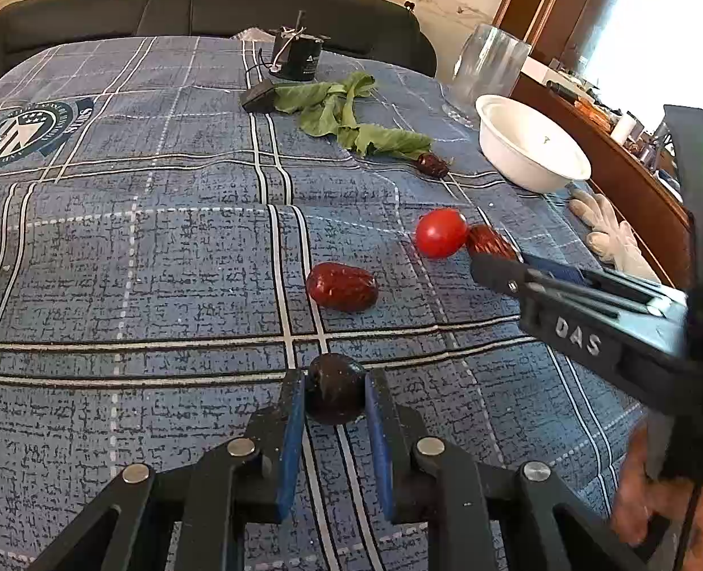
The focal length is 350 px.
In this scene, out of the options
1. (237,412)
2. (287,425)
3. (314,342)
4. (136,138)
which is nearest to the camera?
(287,425)

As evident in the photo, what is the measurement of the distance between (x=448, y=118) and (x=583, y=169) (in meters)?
0.184

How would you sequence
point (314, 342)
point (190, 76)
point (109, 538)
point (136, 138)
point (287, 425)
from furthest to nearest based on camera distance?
point (190, 76), point (136, 138), point (314, 342), point (287, 425), point (109, 538)

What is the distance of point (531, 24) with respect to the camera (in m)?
0.848

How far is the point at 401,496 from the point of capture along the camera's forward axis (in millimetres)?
65

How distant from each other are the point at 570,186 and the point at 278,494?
48.5 centimetres

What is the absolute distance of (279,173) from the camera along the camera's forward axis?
21.0 cm

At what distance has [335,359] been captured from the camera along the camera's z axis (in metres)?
0.126

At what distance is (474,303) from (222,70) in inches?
14.54

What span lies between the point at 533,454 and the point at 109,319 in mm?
204

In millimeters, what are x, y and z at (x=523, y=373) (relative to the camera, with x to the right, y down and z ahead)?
(94, 48, 171)

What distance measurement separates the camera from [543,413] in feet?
0.516

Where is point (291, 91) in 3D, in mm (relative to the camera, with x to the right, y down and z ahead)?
(-53, -179, 285)

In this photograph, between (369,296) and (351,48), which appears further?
(351,48)

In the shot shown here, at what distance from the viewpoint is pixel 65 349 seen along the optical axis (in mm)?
105

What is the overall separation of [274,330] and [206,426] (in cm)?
5.1

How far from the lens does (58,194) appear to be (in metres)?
0.130

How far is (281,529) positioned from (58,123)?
0.338 m

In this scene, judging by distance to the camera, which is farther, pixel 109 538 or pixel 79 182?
pixel 79 182

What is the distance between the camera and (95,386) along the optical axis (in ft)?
0.337

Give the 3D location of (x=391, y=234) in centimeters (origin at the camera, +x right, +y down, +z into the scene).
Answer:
(2.4, -3.0, 20.6)

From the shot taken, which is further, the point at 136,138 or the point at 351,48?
the point at 351,48

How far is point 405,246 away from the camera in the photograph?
8.04 inches
